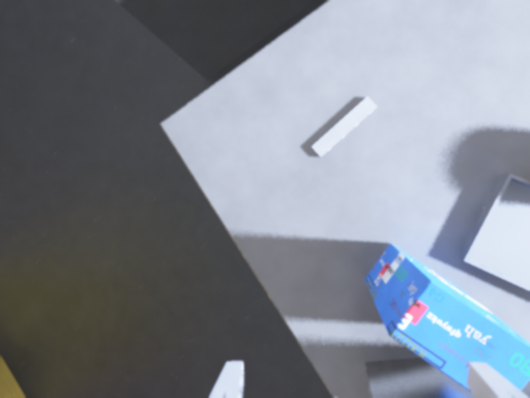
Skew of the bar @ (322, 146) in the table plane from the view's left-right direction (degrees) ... 42
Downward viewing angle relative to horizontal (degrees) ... 81
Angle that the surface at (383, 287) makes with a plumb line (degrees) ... 0
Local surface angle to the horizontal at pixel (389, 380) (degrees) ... 90
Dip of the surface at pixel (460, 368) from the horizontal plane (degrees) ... 0
